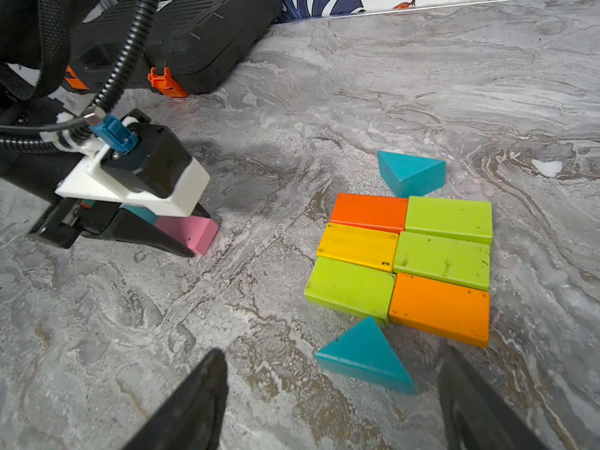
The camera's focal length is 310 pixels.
Q: Figure out whether the pink block at pixel [192, 230] lies left or right of the hand.
A: left
Q: Looking down the gripper's axis, how far ahead of the tips is the pink block at pixel [192, 230]? Report lengths in mm. No need to be exact. Number only.
A: 174
